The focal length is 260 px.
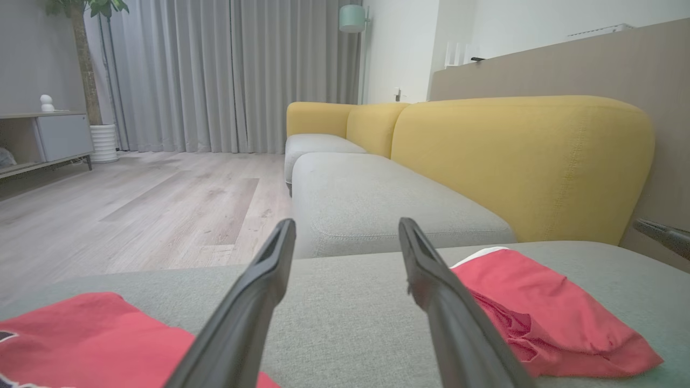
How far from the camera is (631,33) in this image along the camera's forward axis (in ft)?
2.32

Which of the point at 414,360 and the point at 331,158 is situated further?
the point at 331,158

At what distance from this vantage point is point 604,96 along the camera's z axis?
79.1 cm

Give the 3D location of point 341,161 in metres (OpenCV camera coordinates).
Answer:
(-0.016, -0.205, 1.227)

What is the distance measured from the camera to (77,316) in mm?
225

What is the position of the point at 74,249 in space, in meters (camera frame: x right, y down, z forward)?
(-1.132, 0.183, 1.054)

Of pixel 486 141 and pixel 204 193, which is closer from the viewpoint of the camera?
pixel 486 141

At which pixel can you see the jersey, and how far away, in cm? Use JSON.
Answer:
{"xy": [80, 334], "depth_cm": 21.6}

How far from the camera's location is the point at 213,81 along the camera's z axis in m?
3.11

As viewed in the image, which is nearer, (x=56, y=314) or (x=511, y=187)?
(x=56, y=314)

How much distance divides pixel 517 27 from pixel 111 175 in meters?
3.01

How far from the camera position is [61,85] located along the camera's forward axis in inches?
88.22

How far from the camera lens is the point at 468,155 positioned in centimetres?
94.5

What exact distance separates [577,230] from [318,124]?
2.41 meters

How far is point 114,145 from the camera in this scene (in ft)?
8.42

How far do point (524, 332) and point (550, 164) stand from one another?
60.3 centimetres

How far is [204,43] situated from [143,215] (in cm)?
252.3

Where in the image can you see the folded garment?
(539, 313)

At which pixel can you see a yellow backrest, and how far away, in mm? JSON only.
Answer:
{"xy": [528, 161], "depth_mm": 710}

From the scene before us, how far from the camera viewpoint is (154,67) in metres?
2.93
